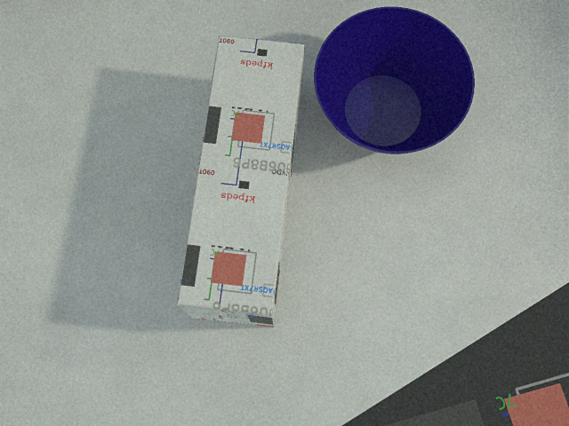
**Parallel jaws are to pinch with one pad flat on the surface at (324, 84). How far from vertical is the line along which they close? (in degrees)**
67

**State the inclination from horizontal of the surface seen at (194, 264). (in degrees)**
0

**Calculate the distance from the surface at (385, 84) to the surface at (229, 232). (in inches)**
6.0

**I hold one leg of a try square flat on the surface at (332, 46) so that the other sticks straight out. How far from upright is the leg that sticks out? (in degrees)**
71

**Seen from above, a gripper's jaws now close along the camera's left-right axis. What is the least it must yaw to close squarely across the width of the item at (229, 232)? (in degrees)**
6

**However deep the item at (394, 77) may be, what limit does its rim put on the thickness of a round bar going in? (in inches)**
3.4

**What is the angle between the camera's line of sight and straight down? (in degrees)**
15

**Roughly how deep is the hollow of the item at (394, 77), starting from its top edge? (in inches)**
1.8

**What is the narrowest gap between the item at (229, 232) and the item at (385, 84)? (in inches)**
0.3

